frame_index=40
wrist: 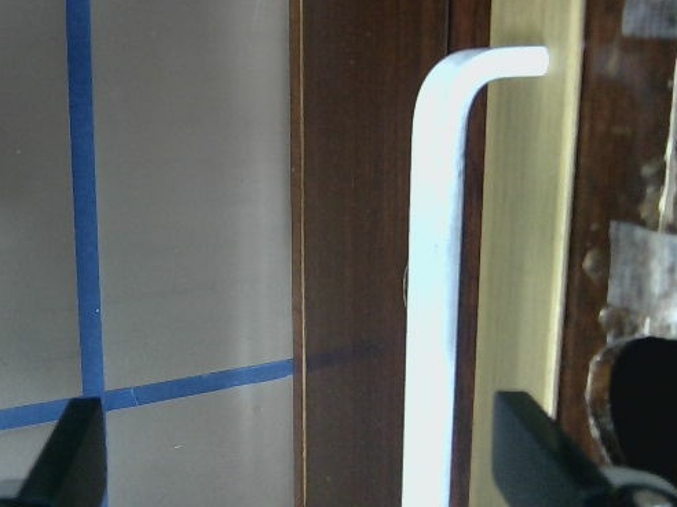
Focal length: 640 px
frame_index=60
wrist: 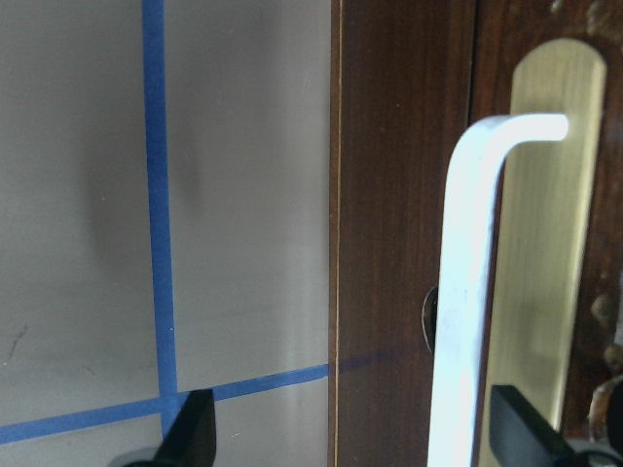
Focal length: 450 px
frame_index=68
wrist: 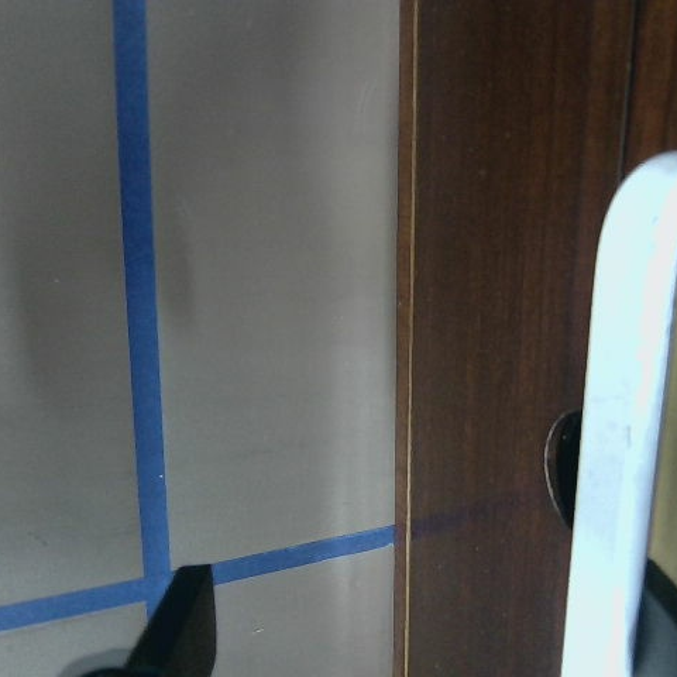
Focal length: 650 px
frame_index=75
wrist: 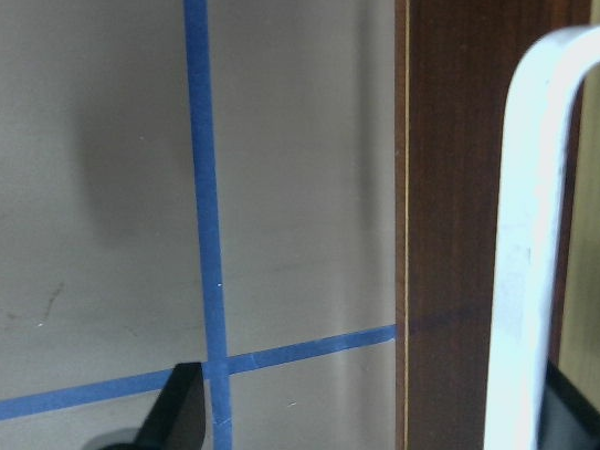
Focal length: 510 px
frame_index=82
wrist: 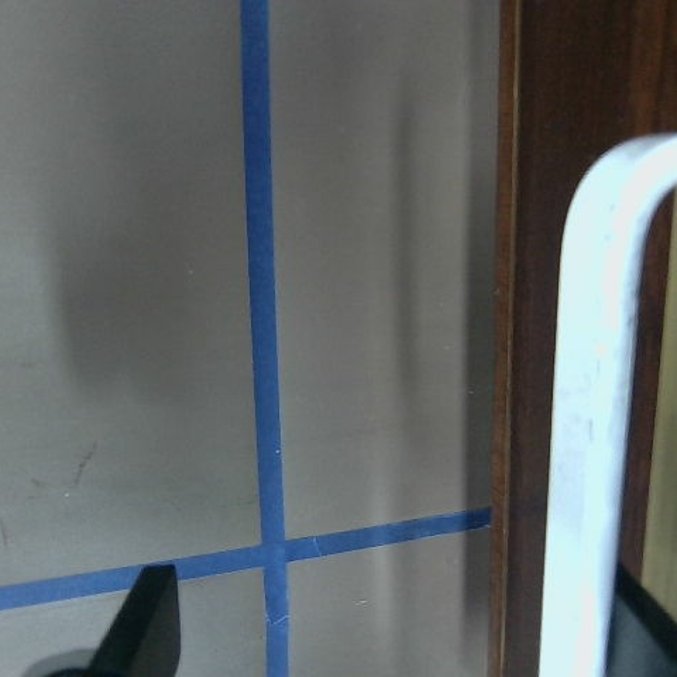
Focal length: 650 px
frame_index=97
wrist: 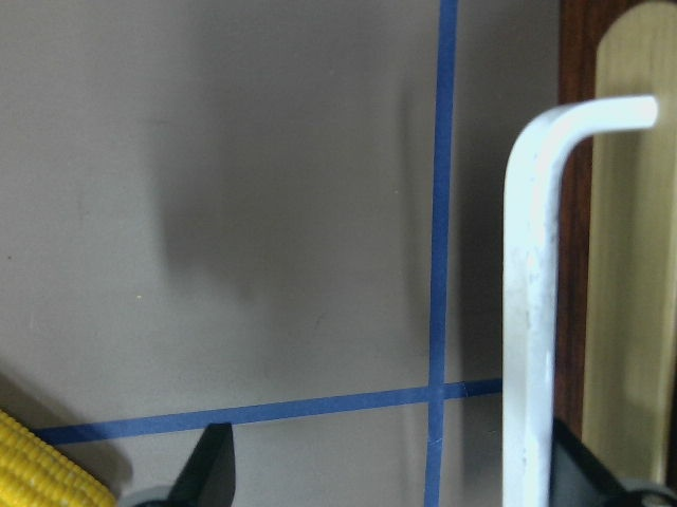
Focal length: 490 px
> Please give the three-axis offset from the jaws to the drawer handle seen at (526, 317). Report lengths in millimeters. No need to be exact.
40mm to the right, 42mm up and 17mm back to get there.
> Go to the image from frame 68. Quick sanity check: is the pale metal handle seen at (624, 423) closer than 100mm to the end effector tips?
Yes
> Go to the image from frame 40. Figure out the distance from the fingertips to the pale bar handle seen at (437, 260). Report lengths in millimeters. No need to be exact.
Something like 52mm.
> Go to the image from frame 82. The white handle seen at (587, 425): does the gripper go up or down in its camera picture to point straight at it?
Direction: up.
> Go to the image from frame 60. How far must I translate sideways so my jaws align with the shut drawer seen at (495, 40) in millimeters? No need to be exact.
49mm to the right, roughly.
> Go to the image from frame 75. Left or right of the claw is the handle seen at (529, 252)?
Right!
